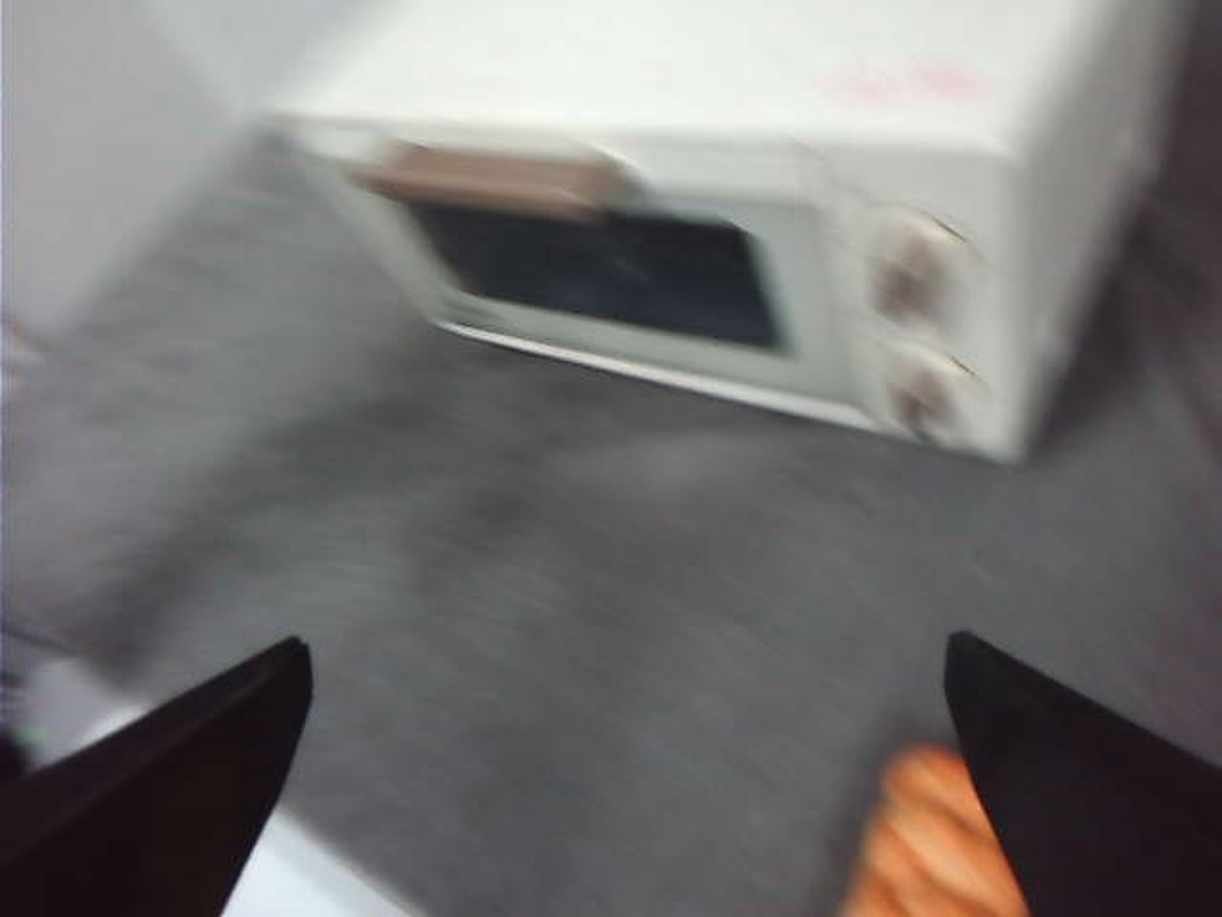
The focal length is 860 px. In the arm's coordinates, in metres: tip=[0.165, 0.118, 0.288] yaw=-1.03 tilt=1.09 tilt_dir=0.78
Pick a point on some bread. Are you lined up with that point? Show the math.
Bread: pixel (940, 841)
Where the gripper would land, going straight down: below the picture
Error right in the picture ≈ 0.020 m
Error up in the picture ≈ 0.029 m
Picture right, in the arm's axes = (cos(yaw), sin(yaw)) = (cos(-1.03), sin(-1.03)) = (0.515, -0.857)
Picture up, in the arm's axes = (-sin(yaw), cos(yaw)) = (0.857, 0.515)
Move = error right × picture right + error up × picture up = 0.020 × (0.515, -0.857) + 0.029 × (0.857, 0.515) = (0.035, -0.002) m
New position = tip + move = (0.165, 0.118) + (0.035, -0.002) = (0.200, 0.116) m
Distance to move = √(0.035² + (-0.002)²) = 0.035 m
Lined up (within 0.02 m)? 0.035 ≥ 0.02, so no
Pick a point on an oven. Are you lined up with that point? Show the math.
Oven: pixel (764, 213)
Where the gripper would land, going straight down: below the picture
Error right in the picture ≈ 0.014 m
Error up in the picture ≈ 0.214 m
Picture right, in the arm's axes = (cos(yaw), sin(yaw)) = (cos(-1.03), sin(-1.03)) = (0.515, -0.857)
Picture up, in the arm's axes = (-sin(yaw), cos(yaw)) = (0.857, 0.515)
Move = error right × picture right + error up × picture up = 0.014 × (0.515, -0.857) + 0.214 × (0.857, 0.515) = (0.191, 0.098) m
New position = tip + move = (0.165, 0.118) + (0.191, 0.098) = (0.356, 0.216) m
Distance to move = √(0.191² + 0.098²) = 0.215 m
Lined up (within 0.02 m)? 0.215 ≥ 0.02, so no
